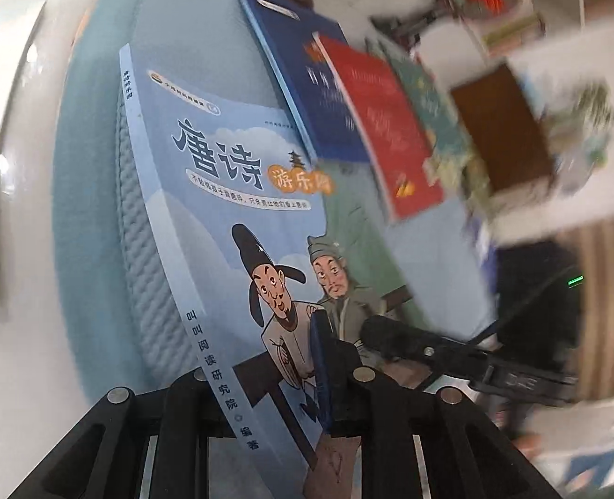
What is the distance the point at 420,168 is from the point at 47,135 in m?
0.38

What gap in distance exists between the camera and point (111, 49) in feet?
0.40

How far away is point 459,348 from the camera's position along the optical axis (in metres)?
0.13

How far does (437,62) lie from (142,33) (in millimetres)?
785

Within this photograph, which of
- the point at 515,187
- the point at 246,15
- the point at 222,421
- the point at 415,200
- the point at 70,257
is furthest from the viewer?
the point at 515,187

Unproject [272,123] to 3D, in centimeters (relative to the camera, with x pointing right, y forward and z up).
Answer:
(-2.4, 19.6, 9.2)

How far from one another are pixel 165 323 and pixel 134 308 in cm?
1.8

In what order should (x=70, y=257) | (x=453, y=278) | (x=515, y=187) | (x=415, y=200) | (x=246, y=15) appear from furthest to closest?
(x=515, y=187), (x=453, y=278), (x=415, y=200), (x=246, y=15), (x=70, y=257)

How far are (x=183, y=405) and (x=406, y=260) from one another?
267mm

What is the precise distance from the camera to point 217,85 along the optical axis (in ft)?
0.56

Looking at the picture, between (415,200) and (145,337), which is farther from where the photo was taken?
(415,200)

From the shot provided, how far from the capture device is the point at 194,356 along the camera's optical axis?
13.7cm

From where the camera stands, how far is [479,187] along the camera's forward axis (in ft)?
1.72

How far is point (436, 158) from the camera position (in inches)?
15.37

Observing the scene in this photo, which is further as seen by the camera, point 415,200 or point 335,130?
point 415,200

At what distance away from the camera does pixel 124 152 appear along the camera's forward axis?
126mm

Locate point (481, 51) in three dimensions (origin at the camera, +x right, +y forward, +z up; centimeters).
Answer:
(51.2, 56.3, 55.2)

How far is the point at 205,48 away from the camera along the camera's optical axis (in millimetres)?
168

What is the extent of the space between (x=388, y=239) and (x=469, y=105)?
0.78m

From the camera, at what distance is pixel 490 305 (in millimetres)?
488

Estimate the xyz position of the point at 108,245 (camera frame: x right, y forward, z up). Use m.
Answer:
(-0.098, 0.118, 0.002)

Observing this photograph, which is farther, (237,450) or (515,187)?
(515,187)

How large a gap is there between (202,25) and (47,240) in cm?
19.6
